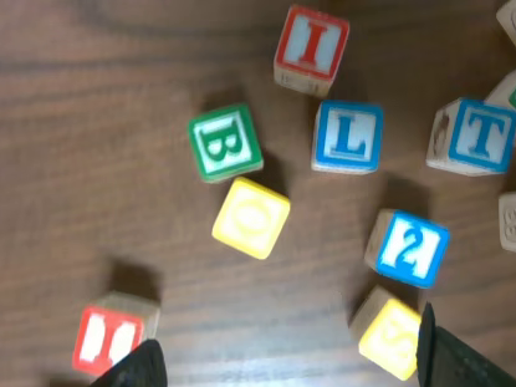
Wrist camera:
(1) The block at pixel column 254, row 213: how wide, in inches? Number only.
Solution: 1.2
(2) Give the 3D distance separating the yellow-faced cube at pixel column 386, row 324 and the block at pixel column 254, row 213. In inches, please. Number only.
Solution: 3.3
